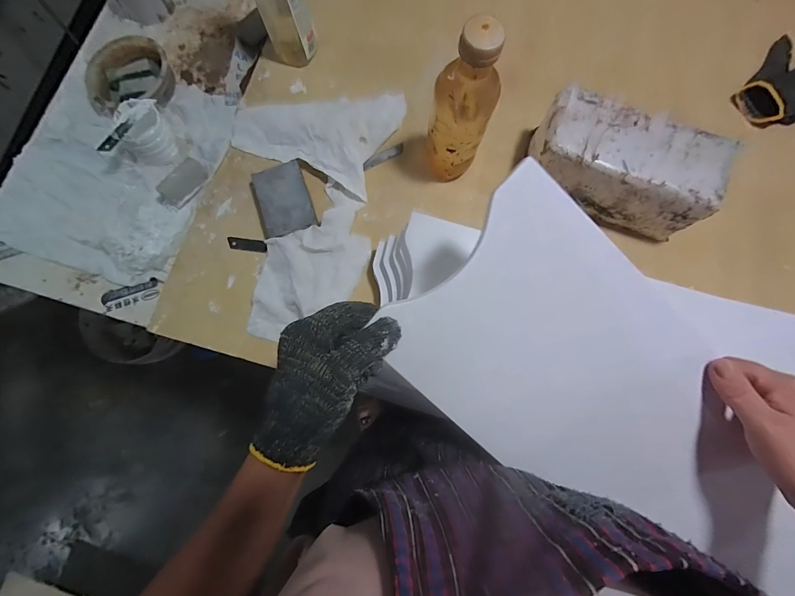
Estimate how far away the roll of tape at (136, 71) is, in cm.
54.2
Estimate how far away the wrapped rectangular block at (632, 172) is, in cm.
45.4
